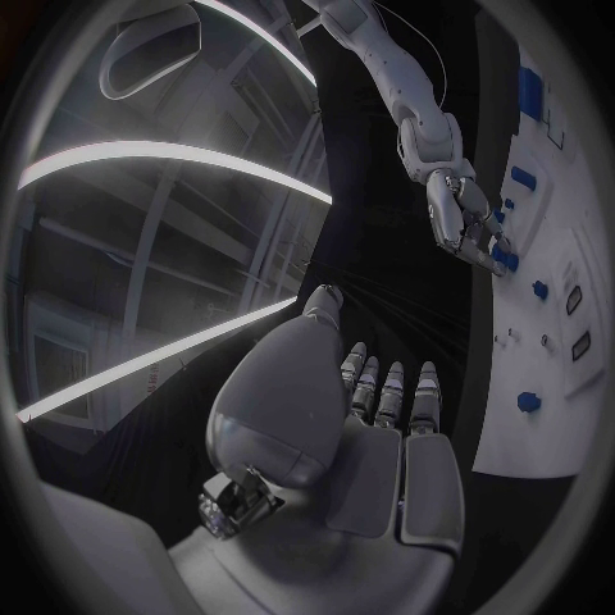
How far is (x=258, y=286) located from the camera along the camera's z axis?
86.57 inches

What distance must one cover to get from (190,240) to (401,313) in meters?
2.134

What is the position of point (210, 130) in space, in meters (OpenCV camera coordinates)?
(-1.156, -1.652, 1.432)

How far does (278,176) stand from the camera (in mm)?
1513

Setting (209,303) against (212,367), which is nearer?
(212,367)

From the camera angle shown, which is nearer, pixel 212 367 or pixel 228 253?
pixel 212 367

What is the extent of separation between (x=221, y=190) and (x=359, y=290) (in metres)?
1.844

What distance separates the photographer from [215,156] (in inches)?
43.32

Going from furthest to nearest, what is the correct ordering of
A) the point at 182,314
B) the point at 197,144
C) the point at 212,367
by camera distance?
the point at 182,314 → the point at 197,144 → the point at 212,367

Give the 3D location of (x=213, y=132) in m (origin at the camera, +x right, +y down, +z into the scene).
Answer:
(-1.134, -1.638, 1.463)

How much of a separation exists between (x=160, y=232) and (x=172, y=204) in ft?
0.917

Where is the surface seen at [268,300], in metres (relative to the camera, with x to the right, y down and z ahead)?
(-0.572, -0.087, 2.332)

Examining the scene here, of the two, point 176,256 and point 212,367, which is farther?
point 176,256

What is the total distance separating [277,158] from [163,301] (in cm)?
219.6

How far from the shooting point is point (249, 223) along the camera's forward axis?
83.78 inches

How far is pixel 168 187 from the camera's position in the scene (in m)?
1.232

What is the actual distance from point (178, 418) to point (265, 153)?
258.4cm

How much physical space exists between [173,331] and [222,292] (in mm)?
805

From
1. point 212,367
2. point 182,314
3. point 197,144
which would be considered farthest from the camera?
point 182,314

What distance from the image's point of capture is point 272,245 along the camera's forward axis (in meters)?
2.162

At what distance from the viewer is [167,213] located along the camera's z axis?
4.475ft

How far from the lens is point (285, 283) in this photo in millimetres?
2363

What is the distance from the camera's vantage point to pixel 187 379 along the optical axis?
78.8 centimetres
